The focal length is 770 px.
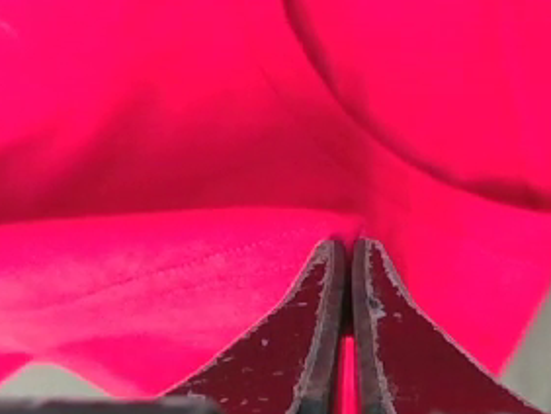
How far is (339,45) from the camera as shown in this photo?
0.793 feet

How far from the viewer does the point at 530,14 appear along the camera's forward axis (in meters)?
0.229

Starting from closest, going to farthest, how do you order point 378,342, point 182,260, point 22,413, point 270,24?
point 22,413 < point 378,342 < point 182,260 < point 270,24

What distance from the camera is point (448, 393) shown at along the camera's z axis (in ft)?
0.258

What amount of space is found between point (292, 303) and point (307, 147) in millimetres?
148

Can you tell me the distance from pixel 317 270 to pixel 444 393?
49 mm

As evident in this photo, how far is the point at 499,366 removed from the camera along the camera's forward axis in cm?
25.7

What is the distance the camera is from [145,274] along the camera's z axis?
22.5 centimetres

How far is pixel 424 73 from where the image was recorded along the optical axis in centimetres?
23.9

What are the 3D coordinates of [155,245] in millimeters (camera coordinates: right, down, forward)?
(-33, 10, 220)

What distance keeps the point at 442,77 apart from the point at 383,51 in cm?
2.0

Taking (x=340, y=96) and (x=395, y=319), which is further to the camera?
(x=340, y=96)

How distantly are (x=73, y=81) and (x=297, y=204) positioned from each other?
0.086 meters

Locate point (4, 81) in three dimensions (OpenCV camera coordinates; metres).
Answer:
(-0.091, -0.043, 0.270)

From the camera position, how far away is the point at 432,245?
0.818 ft

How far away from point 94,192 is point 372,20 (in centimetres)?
11.2

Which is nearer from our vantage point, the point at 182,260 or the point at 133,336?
the point at 182,260

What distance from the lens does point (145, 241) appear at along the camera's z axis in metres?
0.221

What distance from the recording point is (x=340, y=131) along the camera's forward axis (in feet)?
0.812

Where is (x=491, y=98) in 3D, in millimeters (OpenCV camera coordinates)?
(69, -35, 237)

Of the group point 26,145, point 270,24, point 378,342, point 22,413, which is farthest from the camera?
point 26,145

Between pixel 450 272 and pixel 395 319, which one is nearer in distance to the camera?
pixel 395 319

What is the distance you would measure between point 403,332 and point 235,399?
0.028m
